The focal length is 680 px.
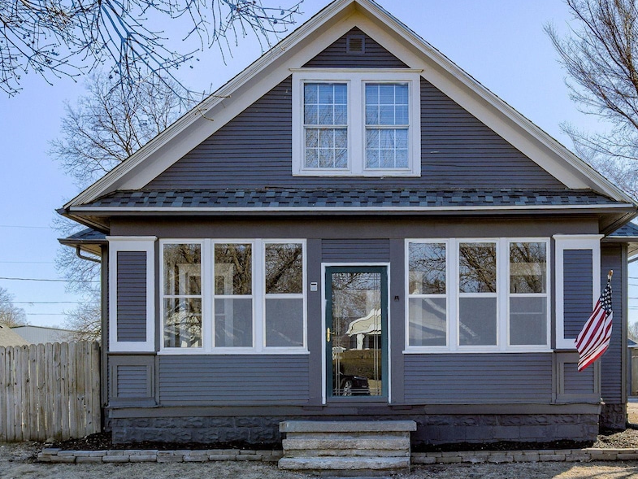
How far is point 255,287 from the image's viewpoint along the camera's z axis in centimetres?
960

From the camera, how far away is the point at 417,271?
31.3 feet

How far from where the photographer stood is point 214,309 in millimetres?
9656

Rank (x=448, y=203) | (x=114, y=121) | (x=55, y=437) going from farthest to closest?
(x=114, y=121) → (x=55, y=437) → (x=448, y=203)

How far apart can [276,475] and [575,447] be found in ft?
13.3

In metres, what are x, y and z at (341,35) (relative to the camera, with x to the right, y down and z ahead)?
(0.34, -2.99, 9.95)

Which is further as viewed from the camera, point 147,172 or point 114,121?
point 114,121

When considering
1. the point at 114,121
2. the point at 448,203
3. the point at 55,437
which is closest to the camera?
the point at 448,203

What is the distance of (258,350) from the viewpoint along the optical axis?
374 inches

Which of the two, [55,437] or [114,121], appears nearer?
[55,437]

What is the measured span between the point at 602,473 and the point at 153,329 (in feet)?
20.0

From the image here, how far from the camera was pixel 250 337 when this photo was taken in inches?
377

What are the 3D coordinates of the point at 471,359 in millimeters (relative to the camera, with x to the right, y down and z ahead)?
(2138, 1683, 9335)

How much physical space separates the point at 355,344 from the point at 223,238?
2.39m

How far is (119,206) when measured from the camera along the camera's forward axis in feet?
30.5

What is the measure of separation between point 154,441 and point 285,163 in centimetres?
432

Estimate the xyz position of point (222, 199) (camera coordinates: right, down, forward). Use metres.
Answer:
(-1.33, -0.55, 9.46)

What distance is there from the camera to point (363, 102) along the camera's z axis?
996 centimetres

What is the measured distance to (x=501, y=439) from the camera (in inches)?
365

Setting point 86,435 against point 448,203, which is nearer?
point 448,203

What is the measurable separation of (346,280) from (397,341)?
112 cm

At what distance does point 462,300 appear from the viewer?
9462 millimetres

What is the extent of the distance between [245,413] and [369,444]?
197 cm
